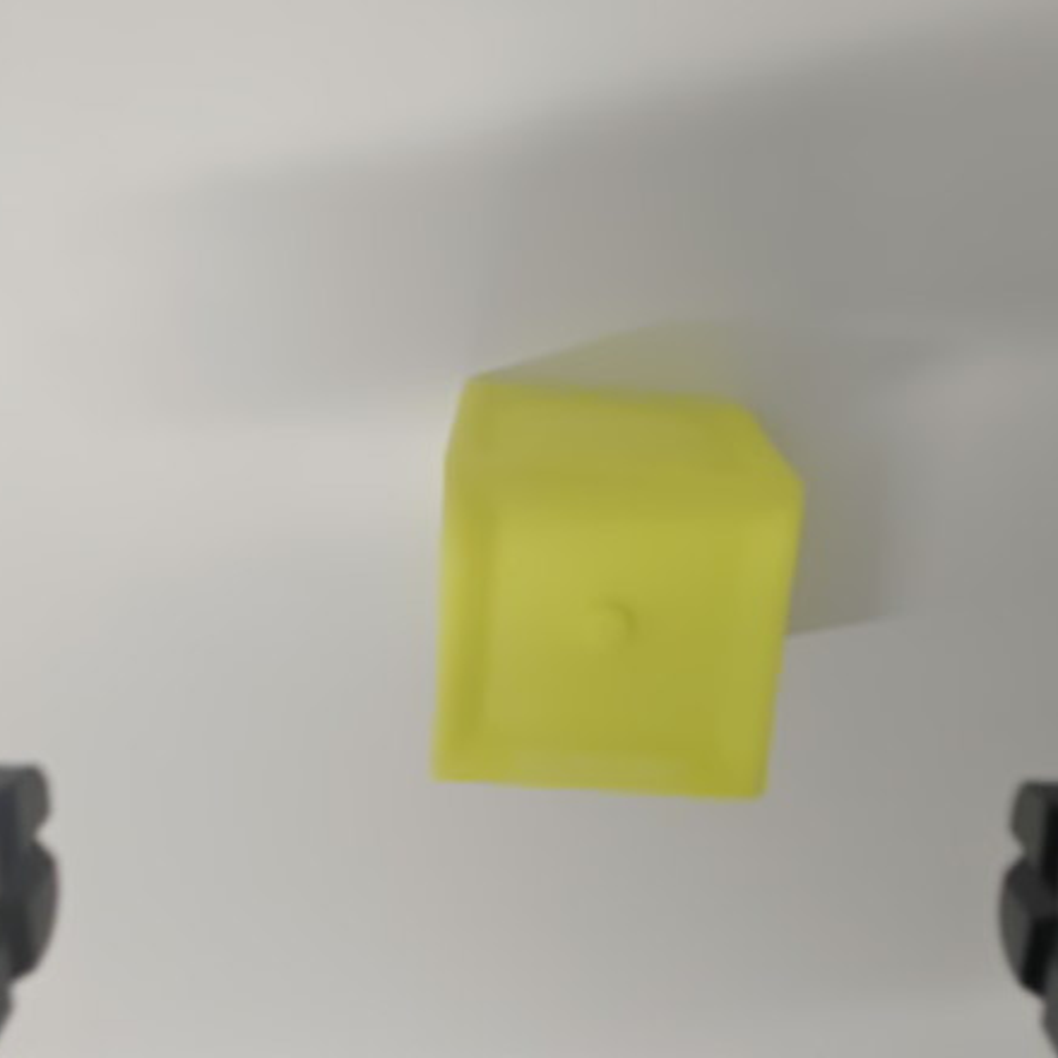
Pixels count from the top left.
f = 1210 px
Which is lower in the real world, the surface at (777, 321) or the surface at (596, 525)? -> surface at (777, 321)
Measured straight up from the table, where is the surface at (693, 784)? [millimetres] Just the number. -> 52
